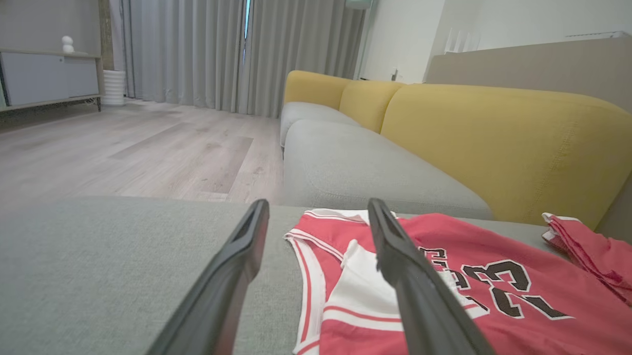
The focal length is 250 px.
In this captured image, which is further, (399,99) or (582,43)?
(399,99)

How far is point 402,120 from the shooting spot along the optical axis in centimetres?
142.7

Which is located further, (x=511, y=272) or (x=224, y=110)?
(x=224, y=110)

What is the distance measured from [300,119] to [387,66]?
4.252 feet

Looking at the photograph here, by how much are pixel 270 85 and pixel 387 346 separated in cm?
360.8

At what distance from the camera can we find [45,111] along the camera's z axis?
2023 mm

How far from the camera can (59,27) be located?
6.916ft

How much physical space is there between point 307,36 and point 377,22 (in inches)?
35.83

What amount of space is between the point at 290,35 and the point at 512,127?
317.3 cm

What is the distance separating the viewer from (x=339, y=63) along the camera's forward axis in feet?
11.414

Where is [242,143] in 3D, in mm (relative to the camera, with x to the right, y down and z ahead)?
(-613, -282, 2111)

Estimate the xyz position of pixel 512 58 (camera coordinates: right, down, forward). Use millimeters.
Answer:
(902, -547, 1134)

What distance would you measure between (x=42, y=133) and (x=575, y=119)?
8.554 ft

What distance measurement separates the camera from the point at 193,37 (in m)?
3.128

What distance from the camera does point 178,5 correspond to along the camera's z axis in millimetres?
2995

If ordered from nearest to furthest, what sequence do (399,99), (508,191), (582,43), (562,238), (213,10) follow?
(562,238) < (508,191) < (582,43) < (399,99) < (213,10)

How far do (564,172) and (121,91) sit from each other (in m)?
3.437

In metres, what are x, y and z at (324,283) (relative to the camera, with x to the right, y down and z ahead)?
(0.009, 0.106, 0.245)

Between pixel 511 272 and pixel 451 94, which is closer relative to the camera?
pixel 511 272

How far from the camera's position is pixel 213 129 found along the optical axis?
238.6 centimetres

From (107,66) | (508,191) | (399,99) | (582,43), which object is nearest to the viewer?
(508,191)

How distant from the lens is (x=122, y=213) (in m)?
0.326

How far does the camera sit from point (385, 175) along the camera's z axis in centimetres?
71.9
